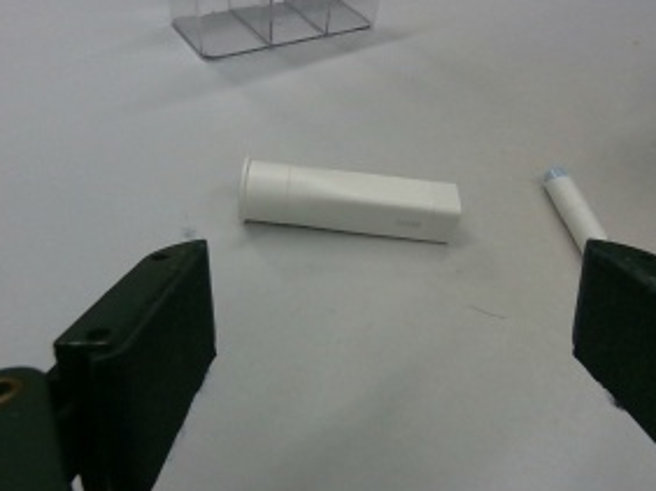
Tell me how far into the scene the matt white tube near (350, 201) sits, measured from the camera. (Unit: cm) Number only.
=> 19.9
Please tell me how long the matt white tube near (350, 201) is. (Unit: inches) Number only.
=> 3.4
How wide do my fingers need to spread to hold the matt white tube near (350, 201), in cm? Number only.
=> 2.4
